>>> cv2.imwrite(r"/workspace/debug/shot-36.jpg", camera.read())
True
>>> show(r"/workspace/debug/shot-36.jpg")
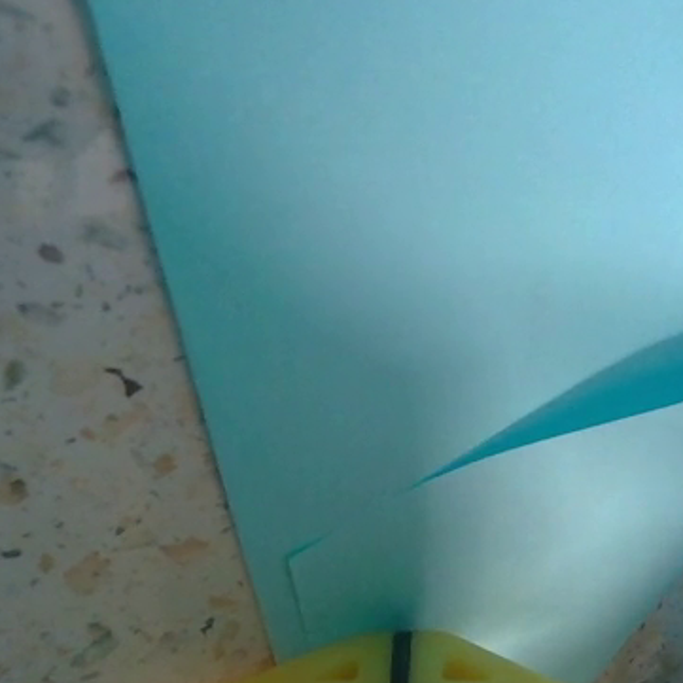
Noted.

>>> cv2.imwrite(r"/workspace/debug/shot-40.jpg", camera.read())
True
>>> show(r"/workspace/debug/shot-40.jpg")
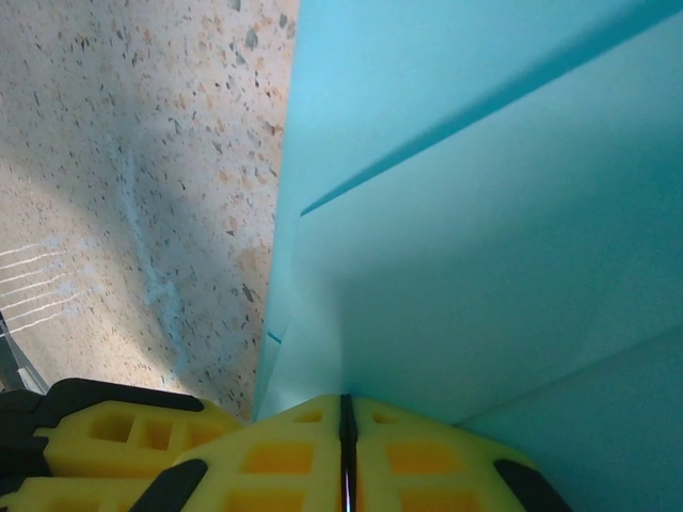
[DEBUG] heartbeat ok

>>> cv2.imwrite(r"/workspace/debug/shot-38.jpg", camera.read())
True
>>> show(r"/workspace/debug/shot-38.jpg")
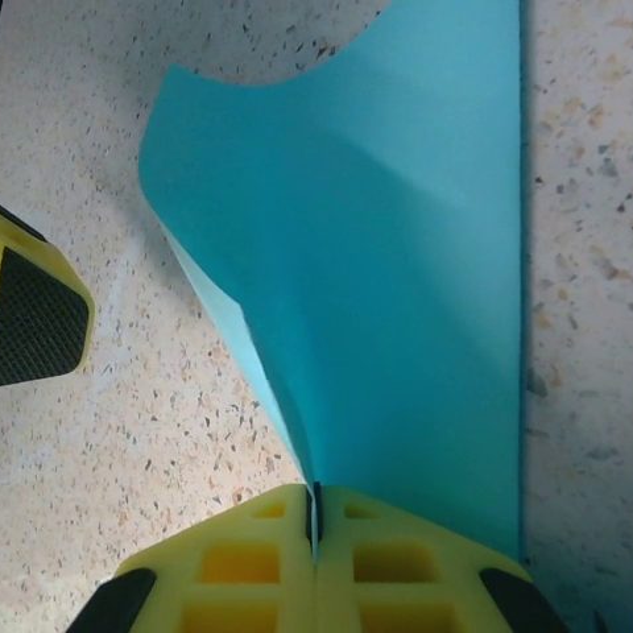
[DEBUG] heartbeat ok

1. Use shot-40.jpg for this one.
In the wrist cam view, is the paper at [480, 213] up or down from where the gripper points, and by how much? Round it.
2 inches up in the wrist view.
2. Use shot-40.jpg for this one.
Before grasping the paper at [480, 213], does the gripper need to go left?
No.
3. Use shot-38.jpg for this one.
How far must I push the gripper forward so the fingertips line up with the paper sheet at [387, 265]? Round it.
The paper sheet at [387, 265] is 1 inch ahead.
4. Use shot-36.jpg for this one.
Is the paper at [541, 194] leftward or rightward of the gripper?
Pretty sure it's right.
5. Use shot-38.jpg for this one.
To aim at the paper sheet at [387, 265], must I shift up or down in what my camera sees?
It has to go up to point at the paper sheet at [387, 265].
